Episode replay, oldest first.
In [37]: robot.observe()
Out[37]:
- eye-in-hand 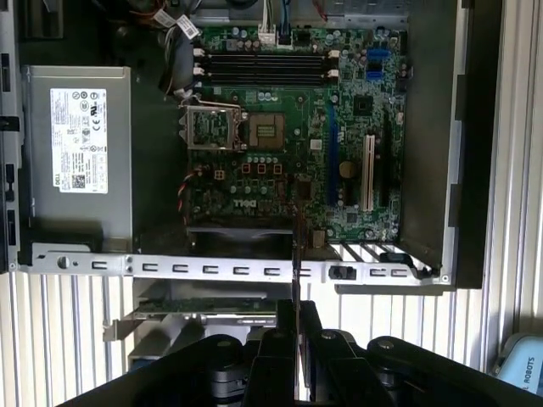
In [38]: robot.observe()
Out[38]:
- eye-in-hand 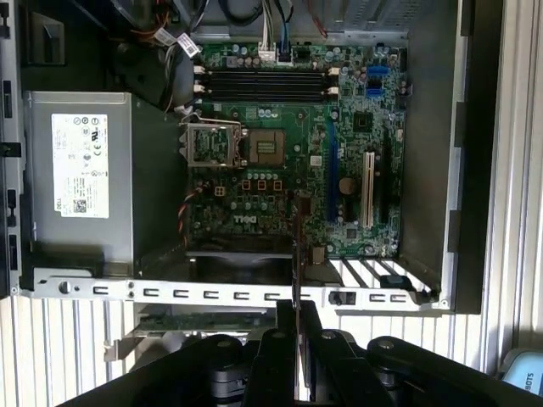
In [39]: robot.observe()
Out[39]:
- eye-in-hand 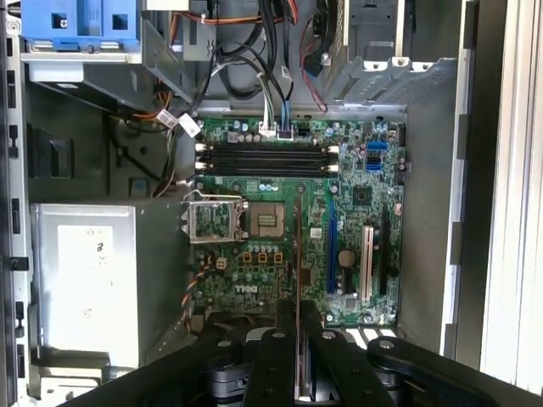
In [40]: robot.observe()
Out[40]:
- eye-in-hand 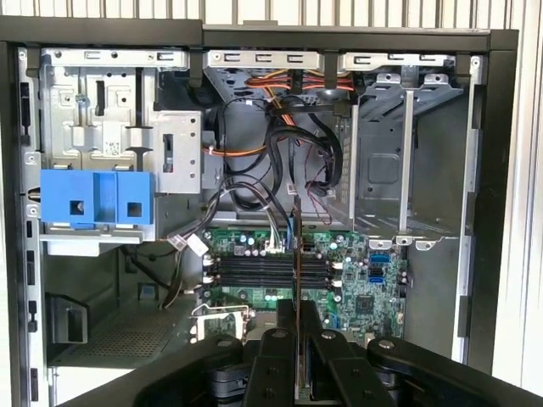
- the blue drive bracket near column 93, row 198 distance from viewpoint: 24 centimeters
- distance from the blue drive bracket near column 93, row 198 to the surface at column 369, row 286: 31 centimeters
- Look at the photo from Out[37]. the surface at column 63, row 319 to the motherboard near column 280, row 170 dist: 33 centimeters
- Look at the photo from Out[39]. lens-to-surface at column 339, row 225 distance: 39 centimeters
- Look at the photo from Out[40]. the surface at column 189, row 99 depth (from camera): 30 centimeters
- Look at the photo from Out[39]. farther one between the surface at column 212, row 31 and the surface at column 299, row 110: The surface at column 299, row 110
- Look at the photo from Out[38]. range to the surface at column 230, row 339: 11 centimeters
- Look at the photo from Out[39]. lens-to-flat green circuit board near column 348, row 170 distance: 39 centimeters
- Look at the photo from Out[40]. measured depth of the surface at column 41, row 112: 25 centimeters
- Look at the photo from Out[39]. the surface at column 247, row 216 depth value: 40 centimeters
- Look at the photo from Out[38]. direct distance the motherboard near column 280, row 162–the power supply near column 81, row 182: 21 centimeters
